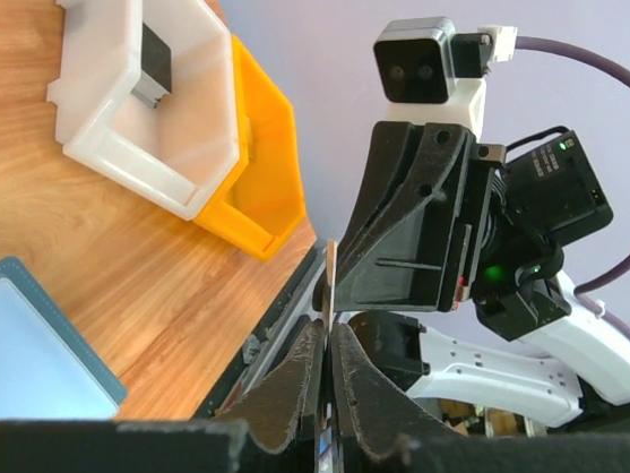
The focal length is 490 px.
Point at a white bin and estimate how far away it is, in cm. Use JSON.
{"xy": [188, 149], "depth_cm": 41.6}
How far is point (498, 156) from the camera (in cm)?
25.9
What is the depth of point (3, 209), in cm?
28.4
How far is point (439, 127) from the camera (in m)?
0.260
